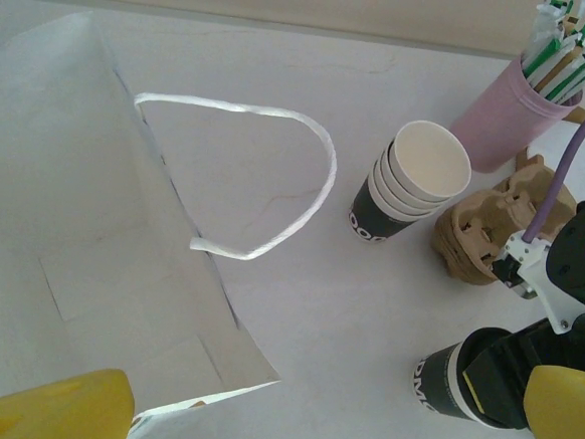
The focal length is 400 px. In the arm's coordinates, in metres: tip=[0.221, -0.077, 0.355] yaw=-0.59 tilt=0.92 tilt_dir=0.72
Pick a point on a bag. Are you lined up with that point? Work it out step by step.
Bag: pixel (89, 251)
Going straight down, the gripper lands at: (219, 413)
Gap right in the picture ≈ -0.149 m
Gap up in the picture ≈ 0.156 m
Picture right, in the arm's axes = (cos(yaw), sin(yaw)) = (cos(-0.59), sin(-0.59)) = (0.831, -0.556)
Picture up, in the arm's axes = (-sin(yaw), cos(yaw)) = (0.556, 0.831)
Move = gap right × picture right + gap up × picture up = -0.149 × (0.831, -0.556) + 0.156 × (0.556, 0.831) = (-0.037, 0.212) m
New position = tip + move = (0.221, -0.077) + (-0.037, 0.212) = (0.184, 0.135) m
Distance to move = √((-0.037)² + 0.212²) = 0.215 m
Lined up (within 0.02 m)? 0.215 ≥ 0.02, so no
